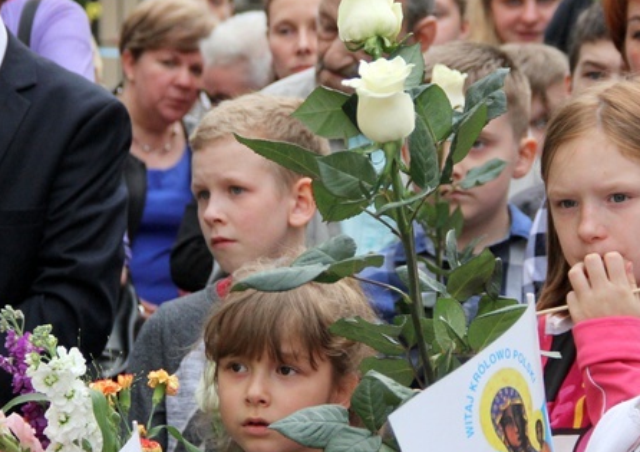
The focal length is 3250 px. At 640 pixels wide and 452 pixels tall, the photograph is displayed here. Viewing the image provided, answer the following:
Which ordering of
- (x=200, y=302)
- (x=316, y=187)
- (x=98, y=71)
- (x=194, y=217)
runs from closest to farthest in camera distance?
(x=316, y=187) → (x=200, y=302) → (x=194, y=217) → (x=98, y=71)

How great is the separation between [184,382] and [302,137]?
116cm

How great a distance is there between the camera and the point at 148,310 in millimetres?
11679

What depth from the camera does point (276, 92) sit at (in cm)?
1051

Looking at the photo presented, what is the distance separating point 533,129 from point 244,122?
2.79 metres

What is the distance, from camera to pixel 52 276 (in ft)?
27.2

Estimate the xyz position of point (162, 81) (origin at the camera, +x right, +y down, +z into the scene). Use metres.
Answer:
(-0.62, -0.57, 12.89)

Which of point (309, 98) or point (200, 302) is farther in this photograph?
point (200, 302)

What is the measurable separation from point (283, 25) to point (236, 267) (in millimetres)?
4028

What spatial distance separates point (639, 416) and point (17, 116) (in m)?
3.07

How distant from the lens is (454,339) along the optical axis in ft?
17.0

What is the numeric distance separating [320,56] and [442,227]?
13.0 ft

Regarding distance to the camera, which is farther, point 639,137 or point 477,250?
point 477,250

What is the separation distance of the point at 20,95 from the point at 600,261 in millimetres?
2415

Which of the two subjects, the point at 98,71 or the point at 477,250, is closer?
the point at 477,250

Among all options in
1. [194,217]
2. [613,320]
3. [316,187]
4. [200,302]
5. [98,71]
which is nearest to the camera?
[316,187]

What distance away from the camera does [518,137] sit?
9.59m

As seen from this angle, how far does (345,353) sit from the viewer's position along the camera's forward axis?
695 centimetres

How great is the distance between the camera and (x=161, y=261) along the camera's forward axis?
12.0 m

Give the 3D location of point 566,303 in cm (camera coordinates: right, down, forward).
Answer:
(53, 17, 701)

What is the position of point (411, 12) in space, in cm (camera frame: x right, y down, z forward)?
(29, -68, 1029)

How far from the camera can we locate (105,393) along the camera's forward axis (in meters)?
5.99

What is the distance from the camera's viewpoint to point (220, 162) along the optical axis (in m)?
8.56
